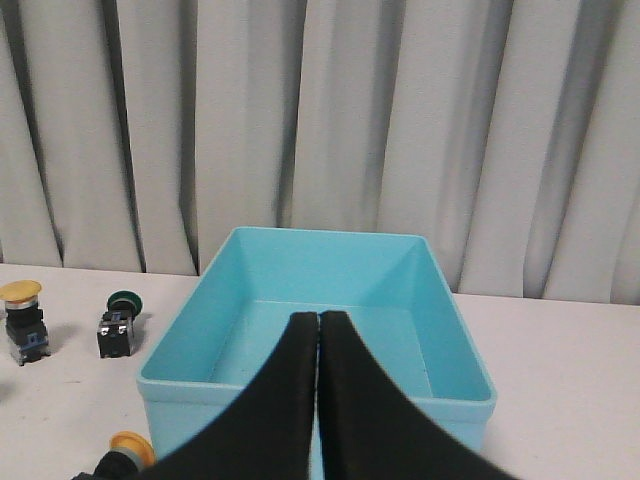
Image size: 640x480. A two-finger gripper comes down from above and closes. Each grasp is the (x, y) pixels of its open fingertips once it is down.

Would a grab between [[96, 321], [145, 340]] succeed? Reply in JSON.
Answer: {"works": true}

